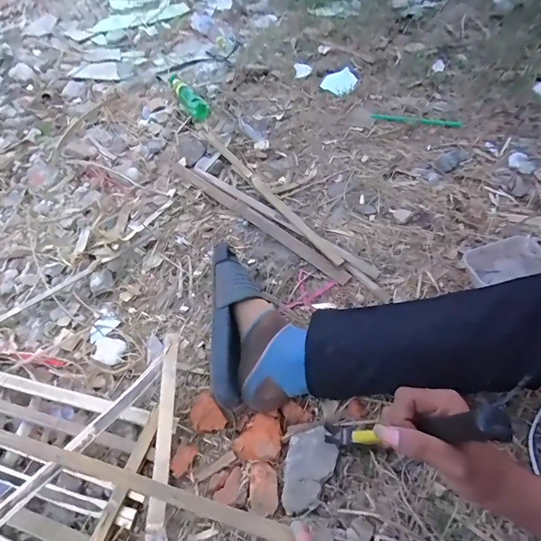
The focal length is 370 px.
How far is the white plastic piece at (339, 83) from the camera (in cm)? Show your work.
Edge pixels: (322, 89), (356, 76)
Real span ≈ 10.5 cm
Span in the image = √((356 − 322)² + (89 − 76)²) = 36 px
Depth = focal length × real span / span in the image = 370 × 10.5 / 36 = 107.9 cm
